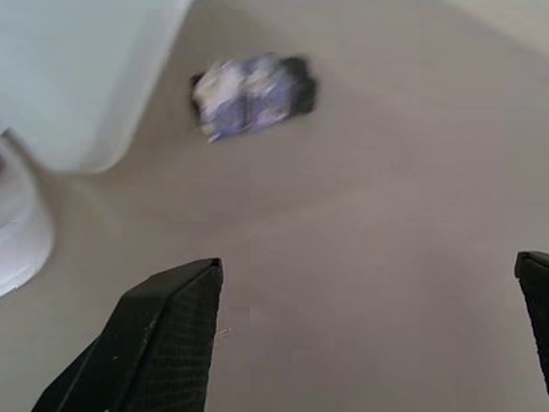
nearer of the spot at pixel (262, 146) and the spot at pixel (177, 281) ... the spot at pixel (177, 281)
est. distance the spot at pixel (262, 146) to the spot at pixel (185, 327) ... 11 cm
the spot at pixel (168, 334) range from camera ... 7 cm
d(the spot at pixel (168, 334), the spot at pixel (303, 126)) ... 13 cm
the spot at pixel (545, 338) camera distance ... 9 cm
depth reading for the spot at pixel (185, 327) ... 8 cm
